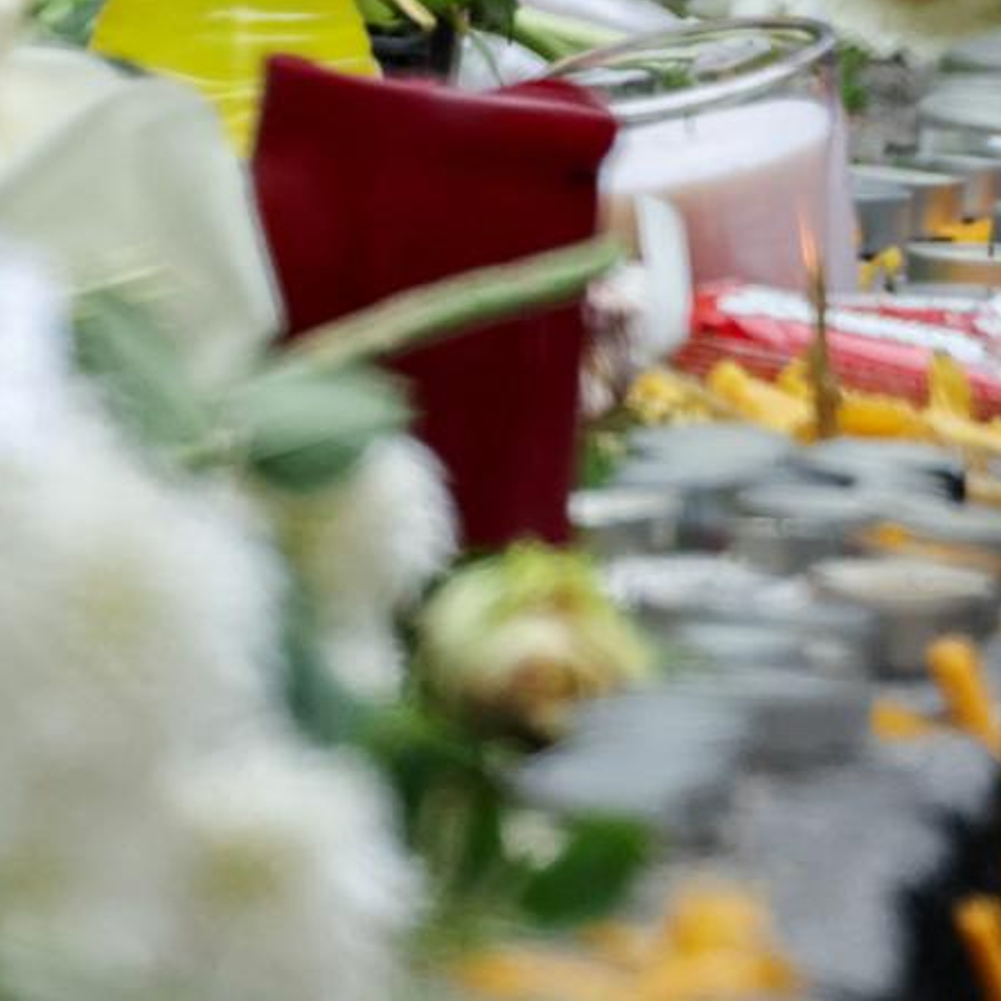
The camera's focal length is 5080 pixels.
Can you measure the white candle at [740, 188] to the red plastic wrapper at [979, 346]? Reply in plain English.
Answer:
Just about 10.3 centimetres.
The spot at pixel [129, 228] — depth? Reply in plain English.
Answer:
It's about 117.6 centimetres away.
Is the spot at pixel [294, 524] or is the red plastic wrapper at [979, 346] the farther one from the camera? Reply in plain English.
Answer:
The red plastic wrapper at [979, 346] is farther.
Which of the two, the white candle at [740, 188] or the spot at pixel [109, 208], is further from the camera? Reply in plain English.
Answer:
I'd go with the white candle at [740, 188].
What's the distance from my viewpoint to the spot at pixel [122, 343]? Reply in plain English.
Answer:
Depth: 112.5 centimetres.
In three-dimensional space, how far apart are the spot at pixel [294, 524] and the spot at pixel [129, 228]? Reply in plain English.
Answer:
Somewhere around 9.3 centimetres.
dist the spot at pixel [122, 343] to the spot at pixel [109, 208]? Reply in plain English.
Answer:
I get 5.9 centimetres.
